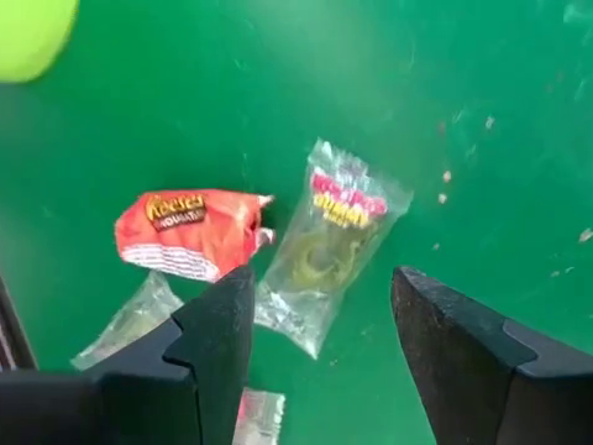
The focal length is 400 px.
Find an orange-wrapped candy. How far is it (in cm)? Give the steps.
Position in the image: (189, 234)
Opposite edges: (194, 190), (194, 278)
Size in the image = 278 - 190 = 88 px
True size ≈ 3.5 cm
Depth = focal length · true size / size in the image = 400 · 3.5 / 88 = 15.9 cm
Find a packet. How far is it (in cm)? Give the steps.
Position in the image: (353, 204)
Opposite edges: (269, 327), (368, 166)
Size in the image = √((368 - 269)² + (327 - 166)²) = 189 px
True size ≈ 7.3 cm
Depth = focal length · true size / size in the image = 400 · 7.3 / 189 = 15.4 cm
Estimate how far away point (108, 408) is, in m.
0.037
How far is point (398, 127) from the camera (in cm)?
14.1
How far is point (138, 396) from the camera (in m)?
0.043
